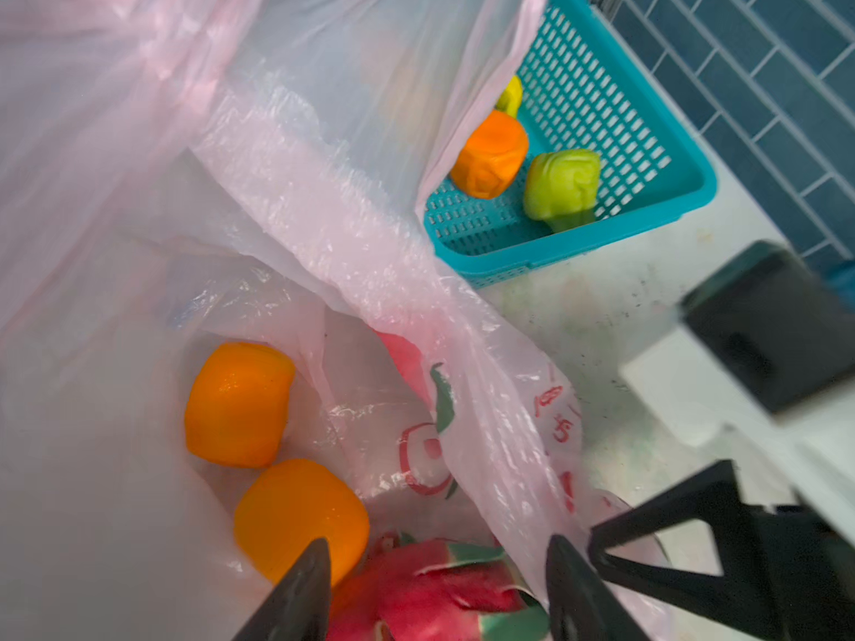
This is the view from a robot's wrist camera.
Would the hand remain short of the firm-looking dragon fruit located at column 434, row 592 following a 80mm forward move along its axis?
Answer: No
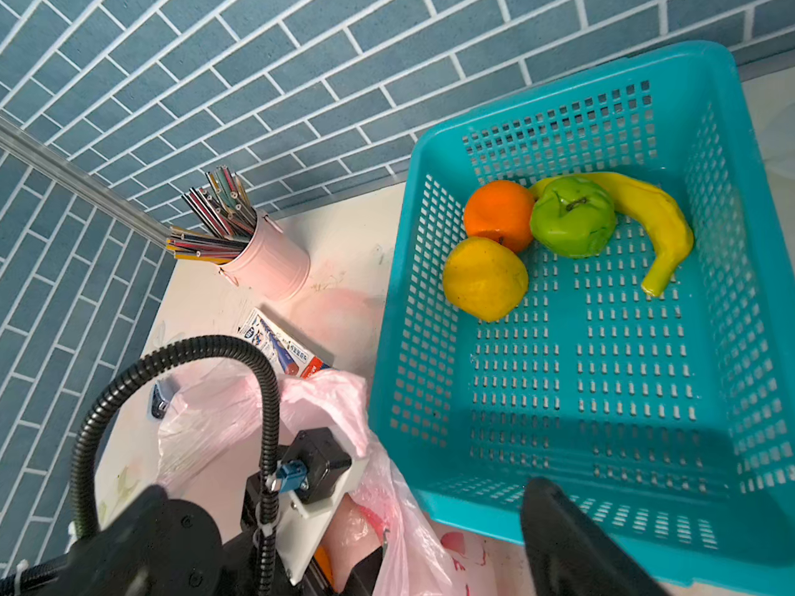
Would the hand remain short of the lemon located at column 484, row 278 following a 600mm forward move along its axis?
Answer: No
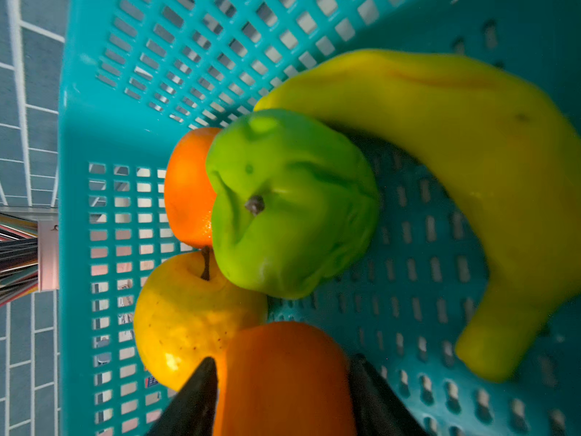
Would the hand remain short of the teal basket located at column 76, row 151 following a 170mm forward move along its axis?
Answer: No
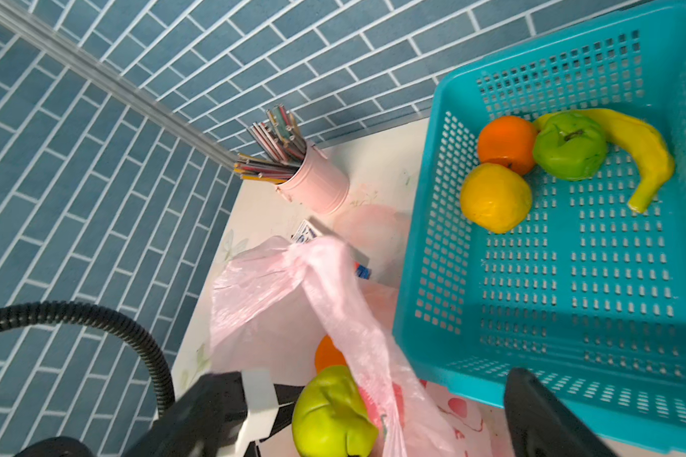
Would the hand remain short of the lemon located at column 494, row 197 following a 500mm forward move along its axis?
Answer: No
